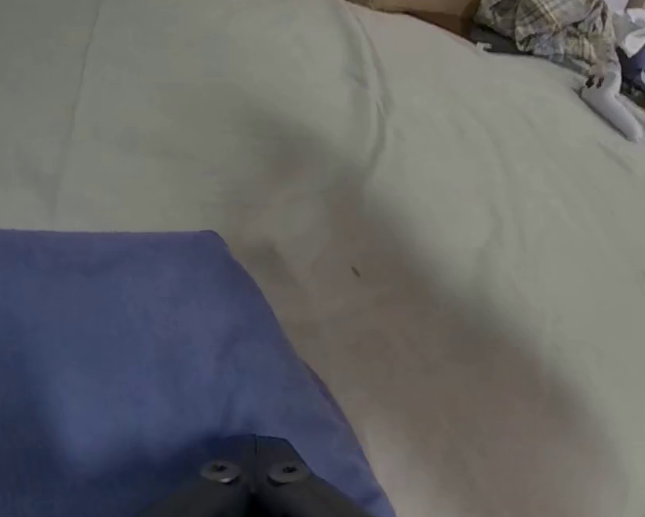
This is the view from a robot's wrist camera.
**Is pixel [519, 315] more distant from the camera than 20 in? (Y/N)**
N

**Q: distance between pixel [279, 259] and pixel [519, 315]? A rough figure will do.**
~5 in

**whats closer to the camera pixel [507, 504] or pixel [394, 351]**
Pixel [507, 504]

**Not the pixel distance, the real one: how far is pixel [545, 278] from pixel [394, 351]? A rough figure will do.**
~4 in

